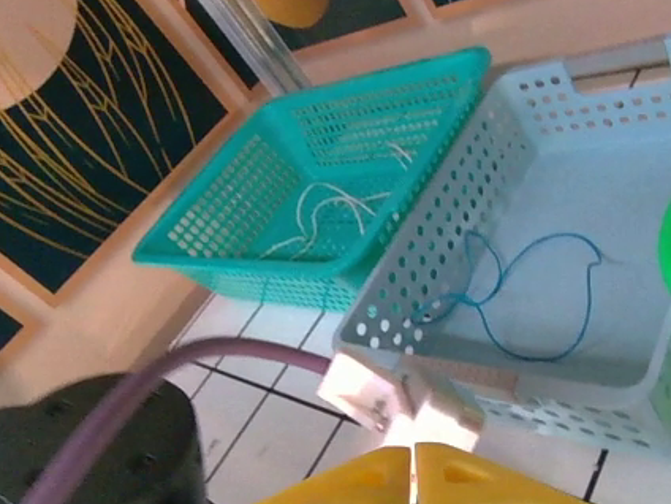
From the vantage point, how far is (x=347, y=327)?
1.344ft

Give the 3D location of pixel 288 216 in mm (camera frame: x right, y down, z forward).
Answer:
(-54, -42, 749)

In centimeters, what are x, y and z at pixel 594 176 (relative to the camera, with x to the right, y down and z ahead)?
(20.9, -6.1, 48.6)

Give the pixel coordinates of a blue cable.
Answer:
(532, 298)

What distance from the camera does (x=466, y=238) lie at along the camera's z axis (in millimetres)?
487

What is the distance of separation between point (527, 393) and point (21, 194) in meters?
0.59

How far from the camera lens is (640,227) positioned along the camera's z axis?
16.59 inches

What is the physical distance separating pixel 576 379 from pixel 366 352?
13.1cm

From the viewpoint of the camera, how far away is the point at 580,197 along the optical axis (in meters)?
0.48

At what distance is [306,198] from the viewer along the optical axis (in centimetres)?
75.8

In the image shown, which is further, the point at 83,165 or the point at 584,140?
the point at 83,165

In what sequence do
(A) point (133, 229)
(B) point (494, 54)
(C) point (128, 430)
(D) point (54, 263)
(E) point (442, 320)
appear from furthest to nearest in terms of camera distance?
(A) point (133, 229)
(D) point (54, 263)
(B) point (494, 54)
(E) point (442, 320)
(C) point (128, 430)

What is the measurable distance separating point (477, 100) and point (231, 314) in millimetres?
345

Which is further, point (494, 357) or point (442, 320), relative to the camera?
point (442, 320)

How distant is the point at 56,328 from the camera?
71.7cm

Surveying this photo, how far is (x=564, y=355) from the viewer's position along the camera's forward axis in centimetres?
38.7

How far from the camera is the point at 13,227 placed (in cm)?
68.7

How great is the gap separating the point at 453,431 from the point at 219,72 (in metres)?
0.70
